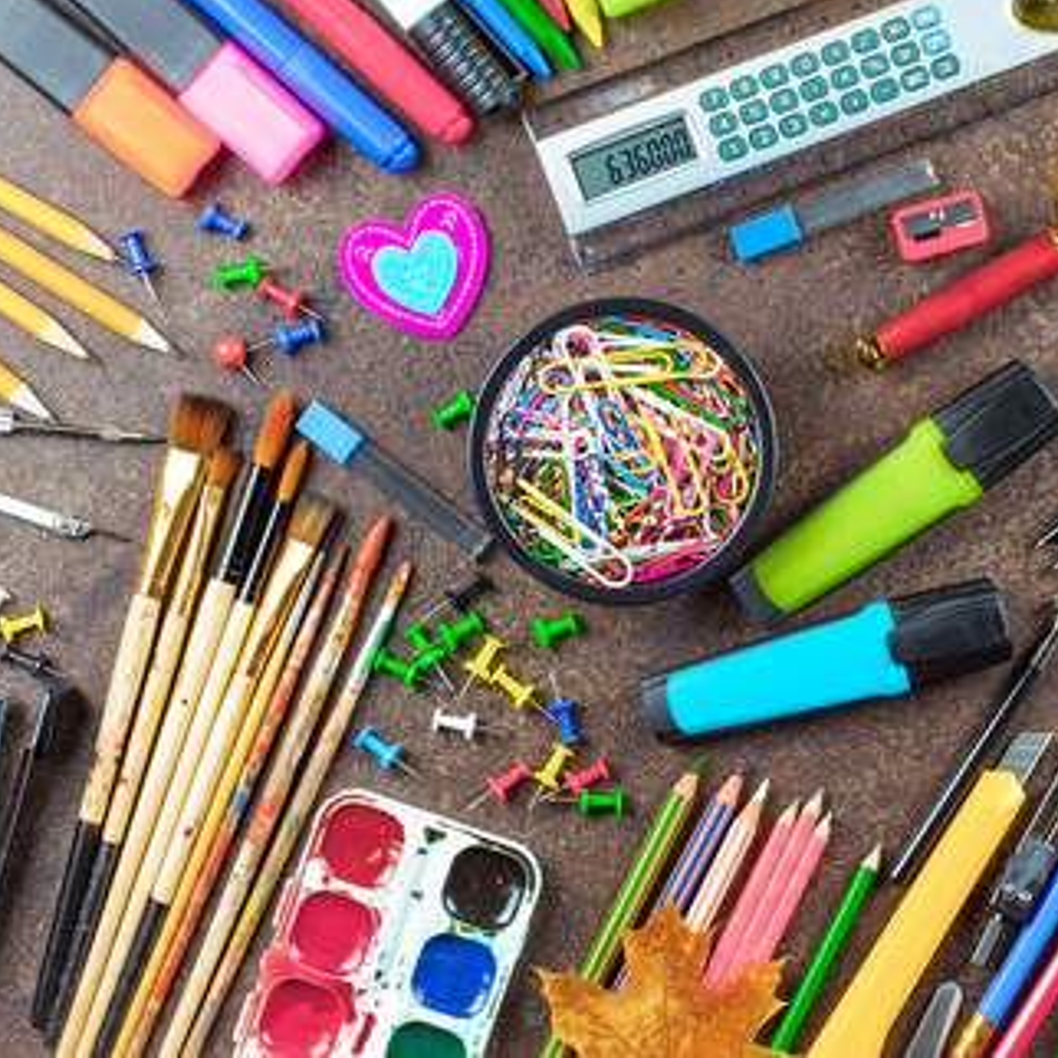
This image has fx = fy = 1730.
<question>From the camera, how far is the paintbrush at column 133, row 652, in centimetres?</question>
<answer>55.3 cm</answer>
<question>What's the depth to the felt tip pen at column 832, row 662, in centimetres?</question>
<answer>53.4 cm</answer>
<question>Find the distance between the spot at column 244, row 290 and the camera. I need it in centimetres.</question>
<answer>56.0 cm</answer>
<question>Less than 32 cm between the lens and the green highlighter at column 905, row 491?</question>
<answer>No</answer>
